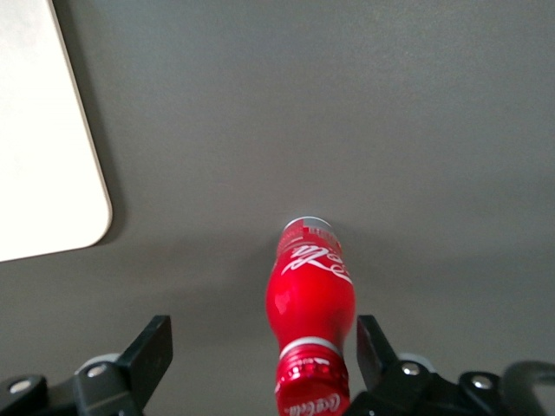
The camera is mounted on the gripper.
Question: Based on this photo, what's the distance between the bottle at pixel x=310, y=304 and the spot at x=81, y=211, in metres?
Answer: 0.231 metres.

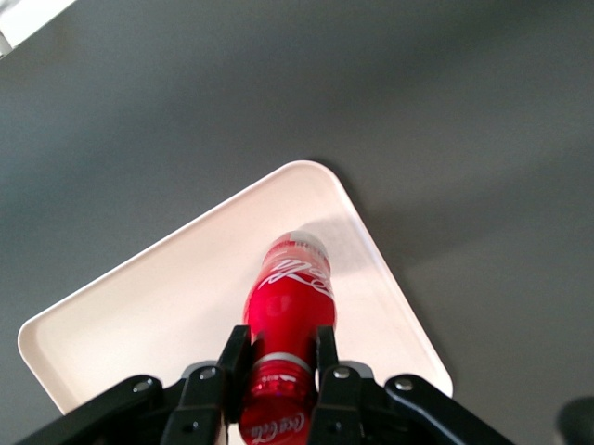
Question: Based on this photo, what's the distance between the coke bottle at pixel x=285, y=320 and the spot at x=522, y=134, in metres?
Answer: 0.245 metres.

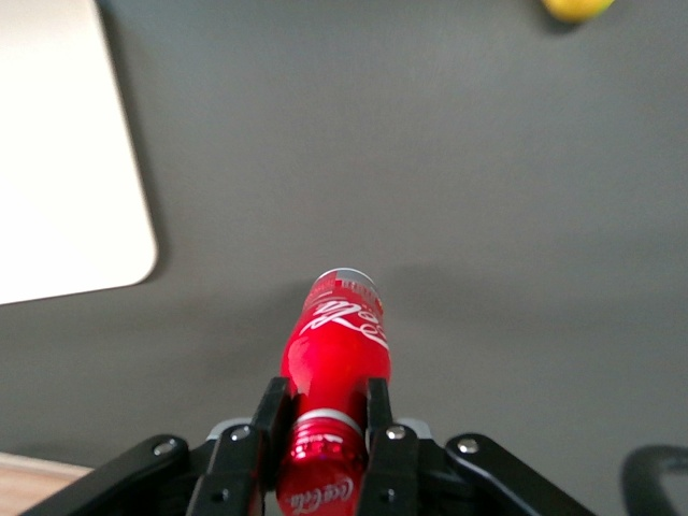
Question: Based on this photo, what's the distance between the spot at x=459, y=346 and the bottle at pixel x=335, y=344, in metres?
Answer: 0.257 metres.

